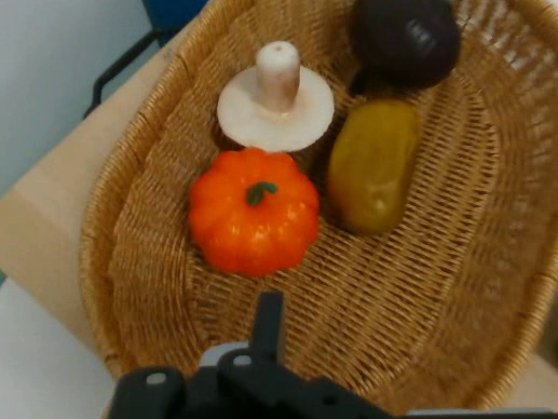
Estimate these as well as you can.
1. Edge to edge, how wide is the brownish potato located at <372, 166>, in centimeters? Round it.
The brownish potato located at <372, 166>: about 5 centimeters.
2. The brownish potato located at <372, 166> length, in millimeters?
Approximately 91 millimeters.
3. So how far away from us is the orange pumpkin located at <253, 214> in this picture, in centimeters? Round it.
About 39 centimeters.
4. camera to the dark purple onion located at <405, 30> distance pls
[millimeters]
I'd estimate 422 millimeters.
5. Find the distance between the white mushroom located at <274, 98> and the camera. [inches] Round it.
Looks like 17 inches.
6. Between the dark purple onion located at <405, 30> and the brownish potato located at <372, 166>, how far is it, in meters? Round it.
Best guess: 0.09 meters.
